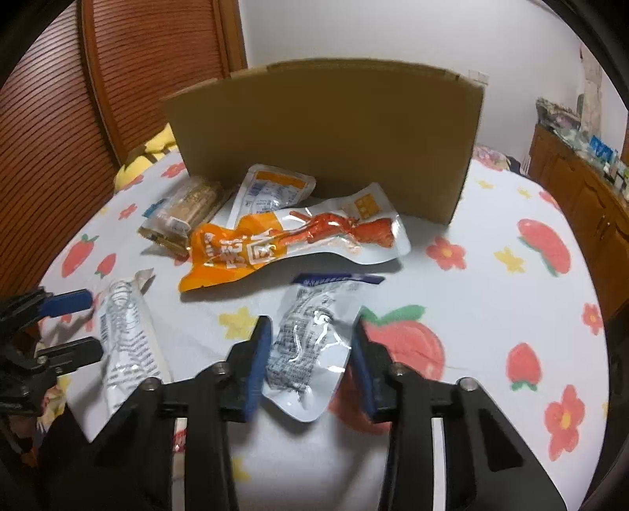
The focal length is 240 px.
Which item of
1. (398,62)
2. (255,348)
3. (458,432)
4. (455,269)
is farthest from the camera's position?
(398,62)

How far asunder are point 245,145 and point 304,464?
24.5 centimetres

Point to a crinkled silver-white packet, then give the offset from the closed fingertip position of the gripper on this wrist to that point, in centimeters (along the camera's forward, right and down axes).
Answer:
(311,338), offset (-2.7, 0.0, -0.2)

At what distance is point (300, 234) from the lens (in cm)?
16.8

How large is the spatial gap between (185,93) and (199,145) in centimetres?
6.4

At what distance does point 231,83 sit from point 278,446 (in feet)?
0.824

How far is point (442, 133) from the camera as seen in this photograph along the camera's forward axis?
12.8cm

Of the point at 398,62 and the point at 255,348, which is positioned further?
the point at 398,62

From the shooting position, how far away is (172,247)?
0.617 feet

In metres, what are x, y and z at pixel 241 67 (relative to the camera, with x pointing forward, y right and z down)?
(1.567, -0.585, -1.699)

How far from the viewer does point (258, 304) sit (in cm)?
15.4

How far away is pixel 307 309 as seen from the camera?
0.115 m

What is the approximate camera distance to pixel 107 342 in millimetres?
124

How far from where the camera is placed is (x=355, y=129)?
0.508 ft

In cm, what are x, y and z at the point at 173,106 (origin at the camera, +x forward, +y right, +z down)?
(19.0, -14.4, -16.4)

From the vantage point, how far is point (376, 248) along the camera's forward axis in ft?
0.514

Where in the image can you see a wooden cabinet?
(582, 197)

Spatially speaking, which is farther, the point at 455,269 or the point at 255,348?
the point at 455,269

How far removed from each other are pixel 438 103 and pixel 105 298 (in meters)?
0.284
